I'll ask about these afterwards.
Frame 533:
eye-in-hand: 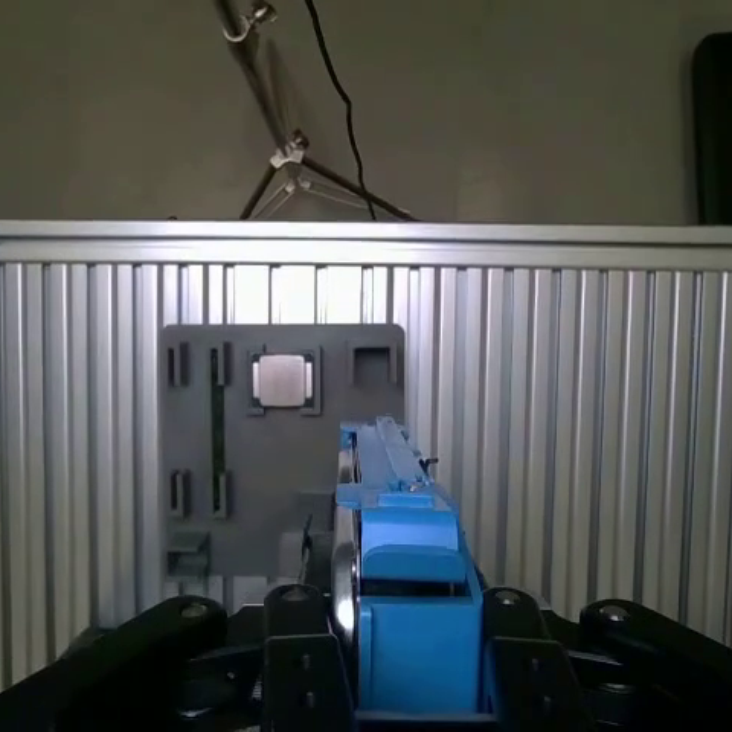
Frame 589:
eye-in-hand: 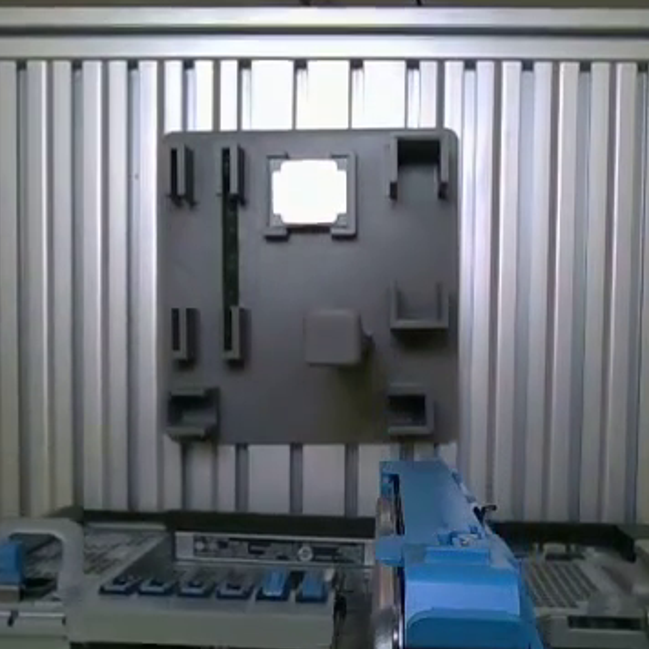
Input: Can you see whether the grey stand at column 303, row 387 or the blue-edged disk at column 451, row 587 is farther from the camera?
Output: The grey stand.
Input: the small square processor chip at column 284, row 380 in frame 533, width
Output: ~4.7 cm.
